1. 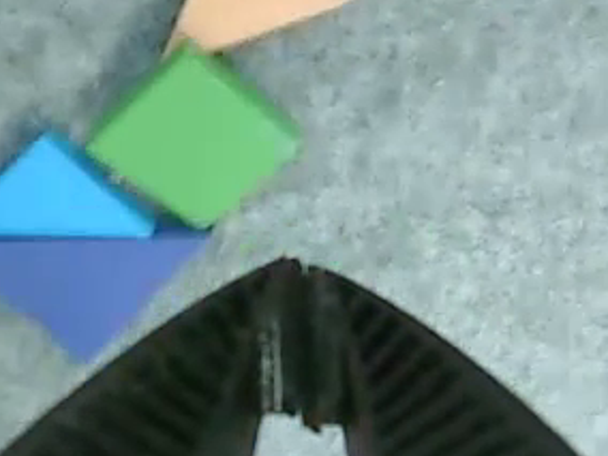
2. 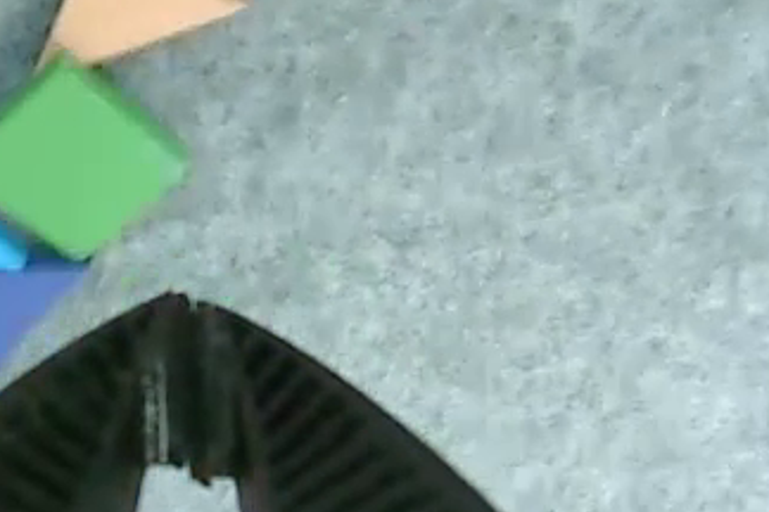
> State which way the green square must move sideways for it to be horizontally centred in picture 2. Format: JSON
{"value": "right"}
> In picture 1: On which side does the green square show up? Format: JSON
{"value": "left"}
